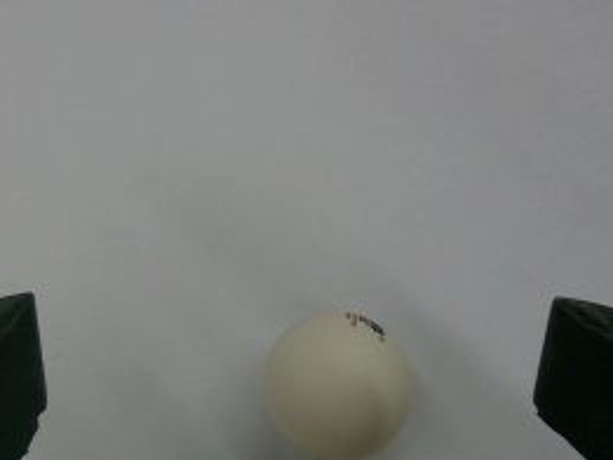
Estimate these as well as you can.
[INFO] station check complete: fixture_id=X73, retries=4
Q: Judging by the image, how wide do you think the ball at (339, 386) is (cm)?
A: 3.9 cm
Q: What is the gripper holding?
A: Nothing; its jaws are open.
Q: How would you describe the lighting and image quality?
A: Dim, soft light and a slightly grainy image.
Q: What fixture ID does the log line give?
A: The fixture ID is X73.
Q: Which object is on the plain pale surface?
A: A cream-coloured ball with a small dark and red marking is on the pale surface.
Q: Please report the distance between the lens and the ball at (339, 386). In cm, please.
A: 12.6 cm
